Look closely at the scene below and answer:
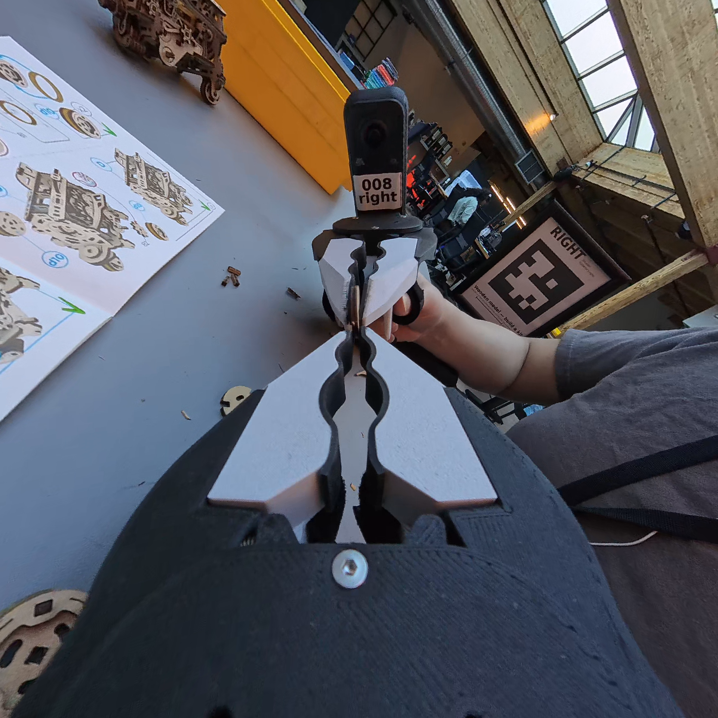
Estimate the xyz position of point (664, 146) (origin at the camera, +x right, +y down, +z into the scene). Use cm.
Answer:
(348.6, -242.0, 343.5)

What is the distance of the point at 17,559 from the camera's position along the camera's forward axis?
0.085m

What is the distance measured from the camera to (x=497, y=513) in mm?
62

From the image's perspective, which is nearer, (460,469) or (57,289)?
(460,469)

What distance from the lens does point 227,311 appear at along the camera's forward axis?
0.192 meters

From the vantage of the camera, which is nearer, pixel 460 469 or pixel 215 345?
pixel 460 469

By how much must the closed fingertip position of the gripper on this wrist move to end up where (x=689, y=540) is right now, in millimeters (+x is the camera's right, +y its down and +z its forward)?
(219, 134, 47)

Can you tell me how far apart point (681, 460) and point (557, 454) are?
0.083 m

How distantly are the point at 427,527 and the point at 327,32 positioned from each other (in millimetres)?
7115

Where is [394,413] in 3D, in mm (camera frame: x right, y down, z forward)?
(10, 15, 86)

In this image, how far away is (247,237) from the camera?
0.251 metres

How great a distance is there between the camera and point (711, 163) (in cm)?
341.6

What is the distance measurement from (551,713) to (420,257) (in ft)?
0.601

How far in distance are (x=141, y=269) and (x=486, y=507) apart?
186mm

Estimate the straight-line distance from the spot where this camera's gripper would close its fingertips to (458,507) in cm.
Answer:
10.2

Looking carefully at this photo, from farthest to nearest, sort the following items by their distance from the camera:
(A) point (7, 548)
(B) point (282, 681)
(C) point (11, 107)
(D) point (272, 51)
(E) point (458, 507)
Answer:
(D) point (272, 51) > (C) point (11, 107) > (A) point (7, 548) > (E) point (458, 507) > (B) point (282, 681)

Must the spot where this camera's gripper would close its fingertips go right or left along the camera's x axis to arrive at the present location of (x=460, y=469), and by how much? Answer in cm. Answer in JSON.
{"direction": "right", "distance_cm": 2.4}

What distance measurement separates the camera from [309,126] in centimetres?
41.4

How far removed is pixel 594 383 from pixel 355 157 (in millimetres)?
356

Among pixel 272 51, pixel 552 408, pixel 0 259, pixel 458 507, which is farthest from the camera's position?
pixel 272 51

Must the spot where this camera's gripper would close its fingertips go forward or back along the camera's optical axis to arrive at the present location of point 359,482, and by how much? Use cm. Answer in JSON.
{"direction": "forward", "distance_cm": 4.1}

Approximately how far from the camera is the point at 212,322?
179mm

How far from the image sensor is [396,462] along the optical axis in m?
0.072

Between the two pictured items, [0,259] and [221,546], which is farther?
[0,259]

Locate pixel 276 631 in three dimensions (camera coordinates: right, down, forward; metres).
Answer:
(-0.012, 0.039, 0.044)

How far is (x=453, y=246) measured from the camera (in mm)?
3645

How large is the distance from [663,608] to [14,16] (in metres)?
0.562
